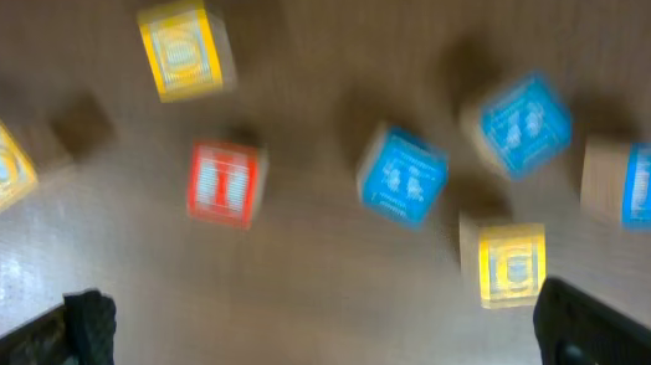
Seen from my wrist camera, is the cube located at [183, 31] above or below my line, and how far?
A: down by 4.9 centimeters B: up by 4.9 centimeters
B: up by 4.9 centimeters
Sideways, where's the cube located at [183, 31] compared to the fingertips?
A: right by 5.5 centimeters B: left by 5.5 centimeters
B: left by 5.5 centimeters
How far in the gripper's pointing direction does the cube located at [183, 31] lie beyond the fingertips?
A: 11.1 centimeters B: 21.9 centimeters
A: 11.1 centimeters
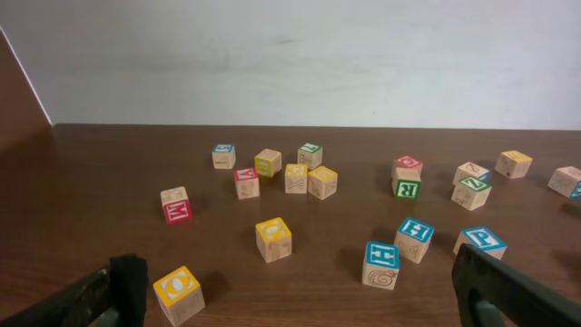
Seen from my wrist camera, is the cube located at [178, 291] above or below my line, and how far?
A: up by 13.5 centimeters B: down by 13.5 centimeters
B: down by 13.5 centimeters
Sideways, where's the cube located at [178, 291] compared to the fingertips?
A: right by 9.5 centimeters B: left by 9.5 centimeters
B: left by 9.5 centimeters
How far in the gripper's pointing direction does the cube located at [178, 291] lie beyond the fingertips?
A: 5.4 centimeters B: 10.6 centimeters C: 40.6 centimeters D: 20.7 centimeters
B: 10.6 centimeters
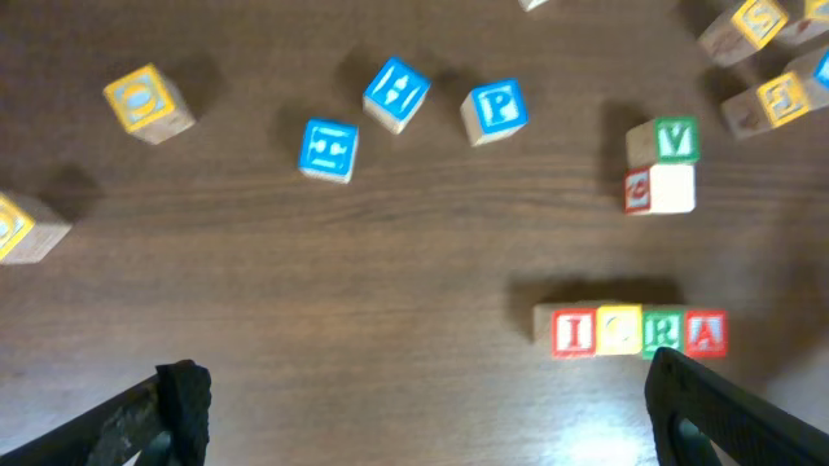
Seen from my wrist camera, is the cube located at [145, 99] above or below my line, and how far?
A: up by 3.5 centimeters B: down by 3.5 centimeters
A: up by 3.5 centimeters
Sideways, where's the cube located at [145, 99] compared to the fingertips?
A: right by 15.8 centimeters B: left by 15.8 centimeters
B: left by 15.8 centimeters
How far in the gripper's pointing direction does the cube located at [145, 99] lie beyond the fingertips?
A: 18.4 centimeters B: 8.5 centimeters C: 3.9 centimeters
A: 18.4 centimeters
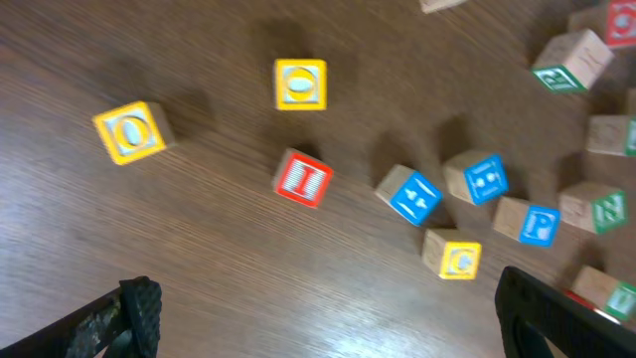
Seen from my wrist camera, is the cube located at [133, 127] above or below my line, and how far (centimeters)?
up by 1.6 centimeters
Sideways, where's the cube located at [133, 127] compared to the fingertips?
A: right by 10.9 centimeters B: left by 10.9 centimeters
B: left by 10.9 centimeters
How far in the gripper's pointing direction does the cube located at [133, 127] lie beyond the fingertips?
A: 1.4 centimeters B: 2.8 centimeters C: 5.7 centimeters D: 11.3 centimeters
D: 11.3 centimeters
